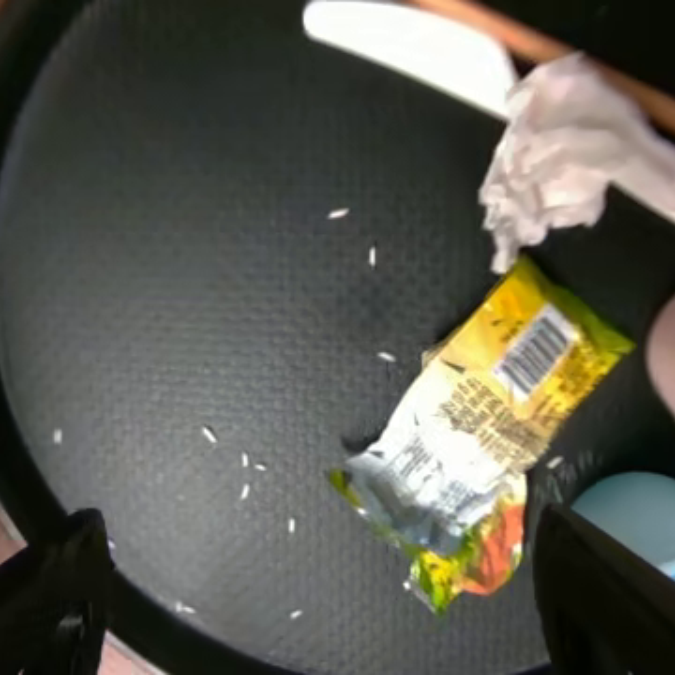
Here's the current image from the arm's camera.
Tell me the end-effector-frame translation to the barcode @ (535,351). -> 74 mm to the right; 23 mm down; 120 mm forward
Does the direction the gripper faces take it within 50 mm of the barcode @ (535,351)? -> no
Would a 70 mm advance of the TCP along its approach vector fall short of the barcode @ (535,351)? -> yes
